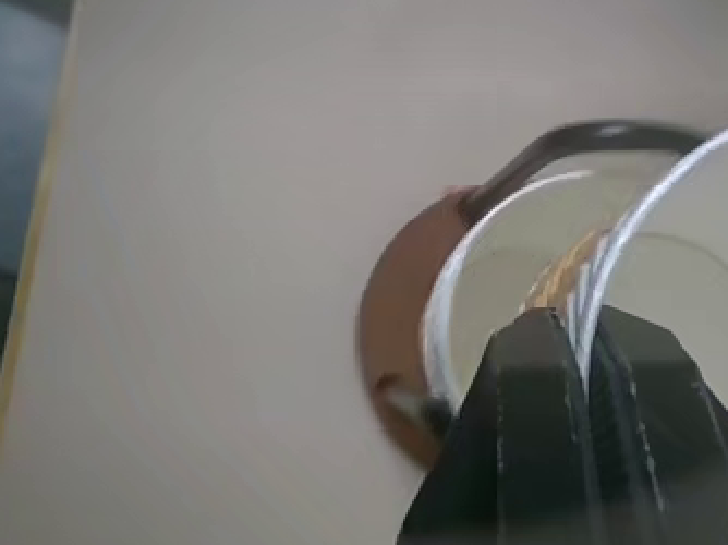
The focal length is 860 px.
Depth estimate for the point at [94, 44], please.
11.5 inches
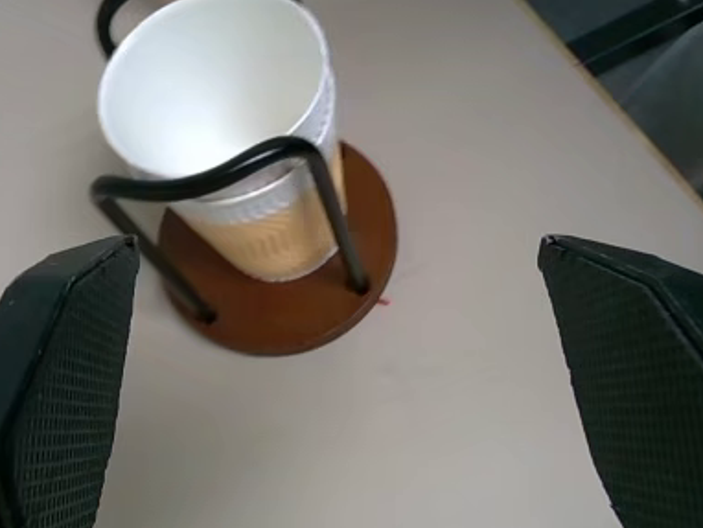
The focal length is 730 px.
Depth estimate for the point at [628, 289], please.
3.4 inches
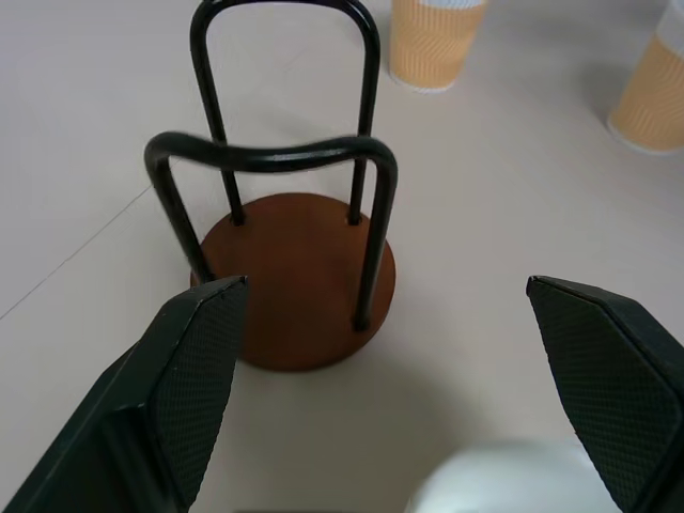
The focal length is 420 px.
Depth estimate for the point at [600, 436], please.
2.9 inches
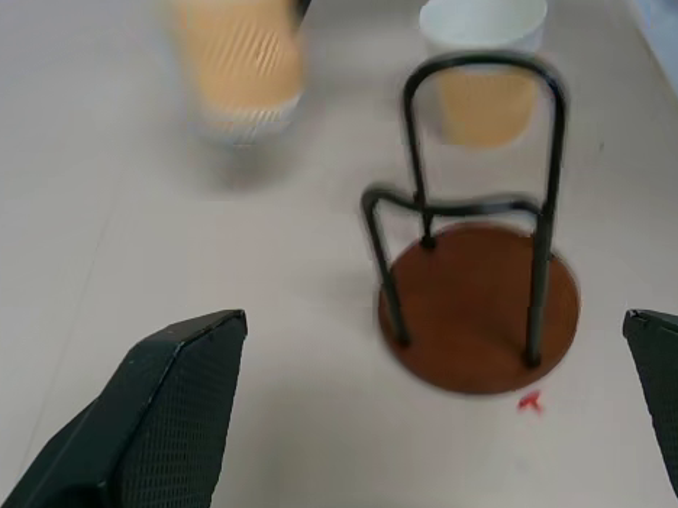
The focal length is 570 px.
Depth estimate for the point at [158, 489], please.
2.6 inches
